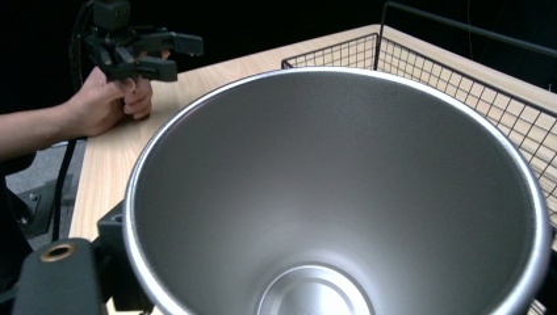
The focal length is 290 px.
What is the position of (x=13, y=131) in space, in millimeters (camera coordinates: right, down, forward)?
(-336, -32, 361)

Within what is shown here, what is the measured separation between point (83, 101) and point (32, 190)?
1.344 meters

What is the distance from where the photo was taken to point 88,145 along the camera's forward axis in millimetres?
394

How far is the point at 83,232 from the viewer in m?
0.279

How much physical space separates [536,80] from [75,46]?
5.864 feet

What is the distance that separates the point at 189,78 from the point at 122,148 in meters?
0.203

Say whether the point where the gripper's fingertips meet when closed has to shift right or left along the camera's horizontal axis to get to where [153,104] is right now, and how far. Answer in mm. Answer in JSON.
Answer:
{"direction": "left", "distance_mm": 212}

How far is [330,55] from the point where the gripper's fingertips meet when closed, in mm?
472

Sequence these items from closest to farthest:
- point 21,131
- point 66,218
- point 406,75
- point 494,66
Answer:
point 21,131 → point 406,75 → point 66,218 → point 494,66

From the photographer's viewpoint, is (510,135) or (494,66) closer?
(510,135)

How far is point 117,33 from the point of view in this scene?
1.139 feet

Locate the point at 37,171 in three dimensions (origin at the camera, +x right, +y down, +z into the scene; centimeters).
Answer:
(-122.0, 7.1, 143.6)

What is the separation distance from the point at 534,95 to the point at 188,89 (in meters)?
0.506

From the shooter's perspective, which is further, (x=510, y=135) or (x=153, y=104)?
(x=153, y=104)

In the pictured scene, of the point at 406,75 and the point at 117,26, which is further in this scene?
the point at 406,75

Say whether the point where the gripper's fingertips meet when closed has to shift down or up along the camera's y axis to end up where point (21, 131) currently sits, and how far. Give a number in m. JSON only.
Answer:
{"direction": "up", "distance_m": 0.039}

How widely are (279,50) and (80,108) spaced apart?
370 millimetres

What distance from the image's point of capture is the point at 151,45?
383 mm

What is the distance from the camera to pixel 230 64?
1.801 feet

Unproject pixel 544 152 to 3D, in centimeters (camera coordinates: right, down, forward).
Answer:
(27.8, -0.5, 29.6)

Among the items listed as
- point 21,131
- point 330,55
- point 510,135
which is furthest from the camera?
point 330,55

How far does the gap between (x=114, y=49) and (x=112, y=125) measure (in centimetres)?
12.4

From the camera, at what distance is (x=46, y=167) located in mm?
1454

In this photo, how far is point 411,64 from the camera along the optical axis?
1.560ft

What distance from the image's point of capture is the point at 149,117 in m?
0.433

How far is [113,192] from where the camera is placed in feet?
1.045

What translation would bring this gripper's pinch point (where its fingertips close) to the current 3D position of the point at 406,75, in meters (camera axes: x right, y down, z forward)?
(0.195, -0.136, 0.338)
